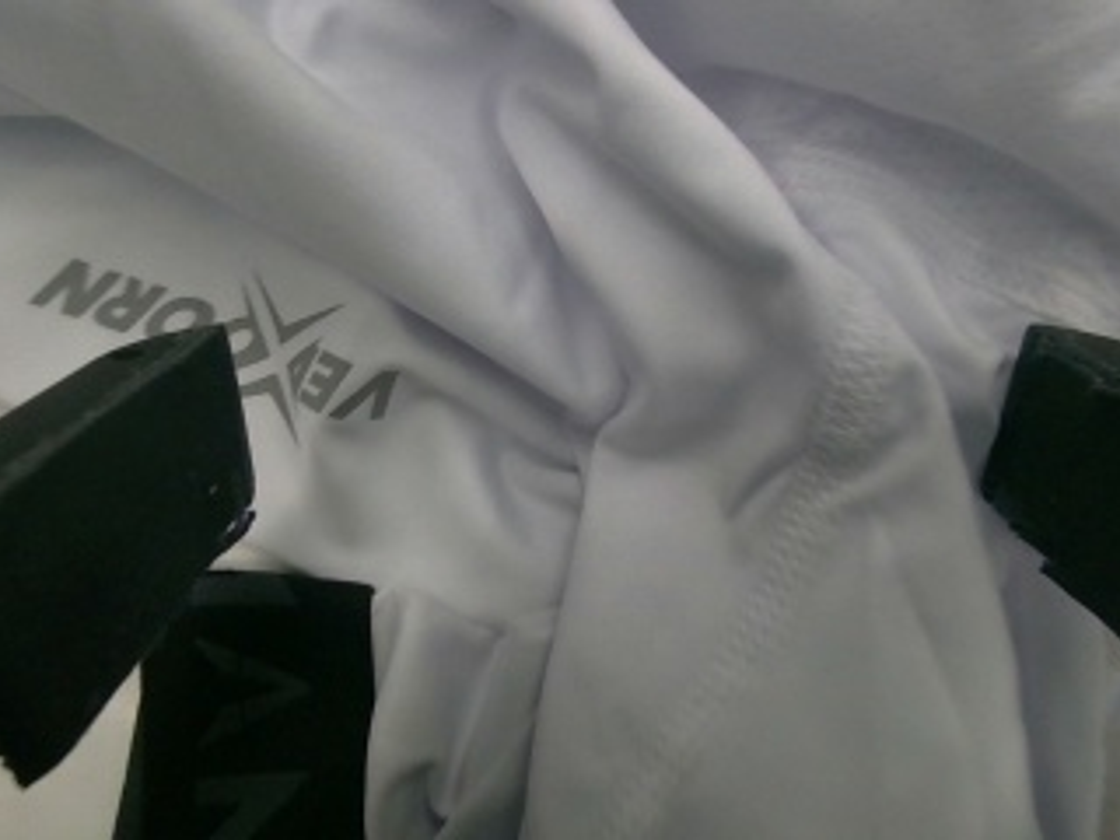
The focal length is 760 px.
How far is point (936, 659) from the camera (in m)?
0.072
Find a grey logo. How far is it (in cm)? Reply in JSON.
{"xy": [253, 351], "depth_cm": 12.9}
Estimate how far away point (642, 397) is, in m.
0.101
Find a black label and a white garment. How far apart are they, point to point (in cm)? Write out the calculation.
Black label: at (253, 719), depth ≈ 11.7 cm
White garment: at (659, 435), depth ≈ 8.9 cm
Gap in the image plane ≈ 7.4 cm
Depth gap = 11.7 - 8.9 = 2.8 cm
Total distance = √(gap in the image plane² + depth gap²) = √(7.4² + 2.8²) = 7.9 cm
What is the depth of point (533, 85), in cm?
9.5
